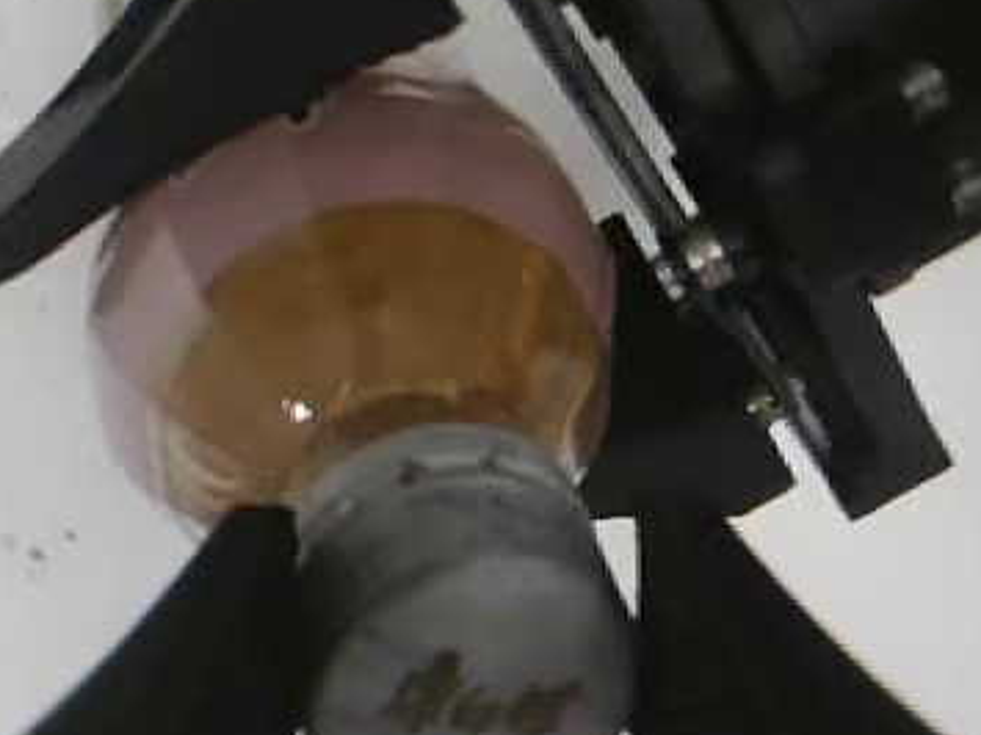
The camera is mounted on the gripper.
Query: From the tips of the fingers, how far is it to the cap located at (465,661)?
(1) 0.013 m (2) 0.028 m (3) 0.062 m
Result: 1
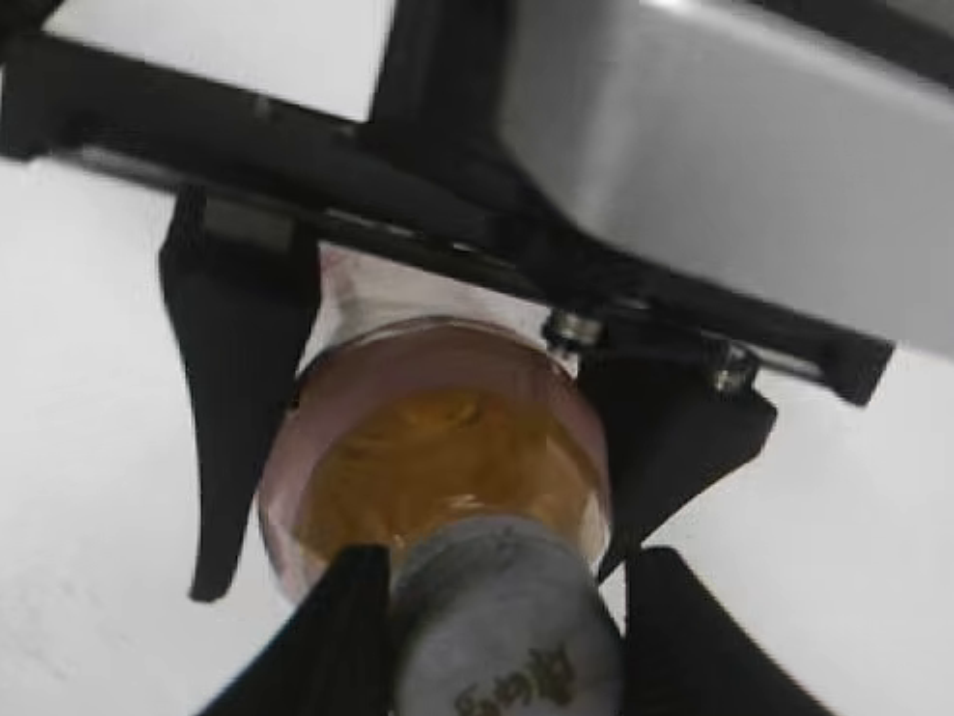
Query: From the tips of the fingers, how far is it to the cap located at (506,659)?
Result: 0.013 m
